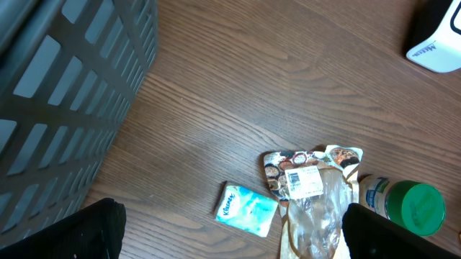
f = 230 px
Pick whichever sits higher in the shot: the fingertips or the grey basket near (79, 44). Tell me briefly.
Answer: The grey basket near (79, 44) is higher in the shot.
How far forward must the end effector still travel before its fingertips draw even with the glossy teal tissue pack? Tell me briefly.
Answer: 0.161 meters from the fingertips.
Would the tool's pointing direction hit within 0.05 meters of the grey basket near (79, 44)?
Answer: No
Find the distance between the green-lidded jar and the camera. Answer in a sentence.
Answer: It's 0.289 meters away.
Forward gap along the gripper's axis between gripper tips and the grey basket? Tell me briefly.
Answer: Roughly 0.060 meters.
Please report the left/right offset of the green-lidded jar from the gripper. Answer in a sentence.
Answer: It's 0.220 meters right.
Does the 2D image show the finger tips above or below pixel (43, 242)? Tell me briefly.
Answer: In the 2D image, the finger tips are above pixel (43, 242).
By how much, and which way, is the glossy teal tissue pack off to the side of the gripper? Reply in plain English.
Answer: 0.020 meters right to line up with the glossy teal tissue pack.
